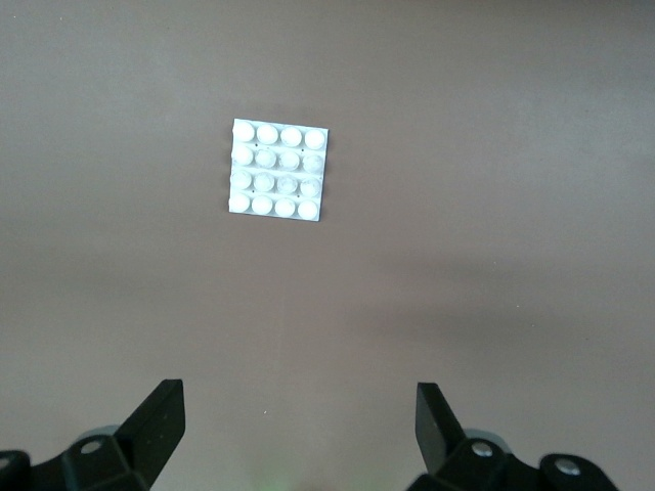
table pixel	<296, 401>
